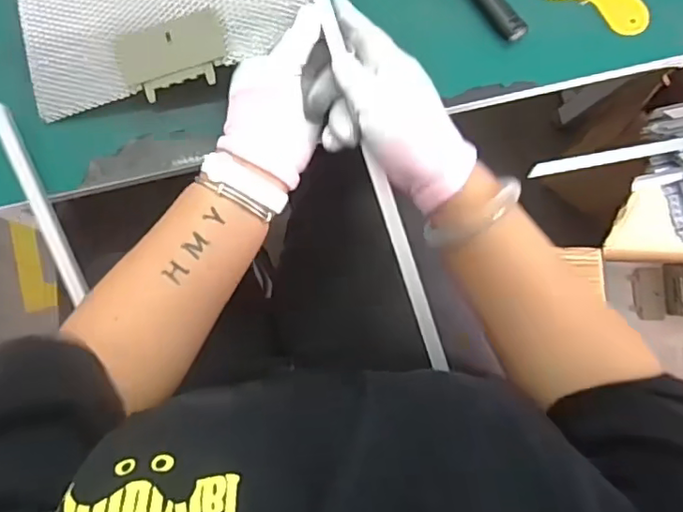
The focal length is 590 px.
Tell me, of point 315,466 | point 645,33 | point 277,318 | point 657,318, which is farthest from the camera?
point 657,318

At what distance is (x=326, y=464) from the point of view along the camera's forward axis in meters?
0.300

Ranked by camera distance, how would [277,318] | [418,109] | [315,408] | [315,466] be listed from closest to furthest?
[315,466] → [315,408] → [418,109] → [277,318]

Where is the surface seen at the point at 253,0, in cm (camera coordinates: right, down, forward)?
(-7.0, -20.3, 44.0)

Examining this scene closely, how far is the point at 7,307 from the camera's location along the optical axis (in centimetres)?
111.7

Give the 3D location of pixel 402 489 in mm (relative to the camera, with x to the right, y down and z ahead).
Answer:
(27, 108, 294)

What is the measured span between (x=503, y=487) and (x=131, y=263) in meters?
0.259

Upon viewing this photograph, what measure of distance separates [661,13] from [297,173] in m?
0.373

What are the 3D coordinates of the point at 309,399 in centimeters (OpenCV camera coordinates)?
(-2.0, 8.1, 35.1)

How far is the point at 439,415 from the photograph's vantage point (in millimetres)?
340

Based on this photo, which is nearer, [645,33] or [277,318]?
[645,33]

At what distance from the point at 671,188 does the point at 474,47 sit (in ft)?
1.106

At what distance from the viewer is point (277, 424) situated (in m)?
0.324

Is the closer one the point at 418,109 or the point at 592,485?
the point at 592,485

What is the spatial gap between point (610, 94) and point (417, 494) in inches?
40.57

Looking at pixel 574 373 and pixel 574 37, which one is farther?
pixel 574 37

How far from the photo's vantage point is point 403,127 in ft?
1.371

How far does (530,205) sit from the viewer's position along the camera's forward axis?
1.333 meters

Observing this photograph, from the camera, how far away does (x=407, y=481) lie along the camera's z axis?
298 mm

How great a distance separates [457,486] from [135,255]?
0.805ft

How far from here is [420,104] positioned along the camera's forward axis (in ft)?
1.392

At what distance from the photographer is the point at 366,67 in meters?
0.424

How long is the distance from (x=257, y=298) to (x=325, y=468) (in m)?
0.394
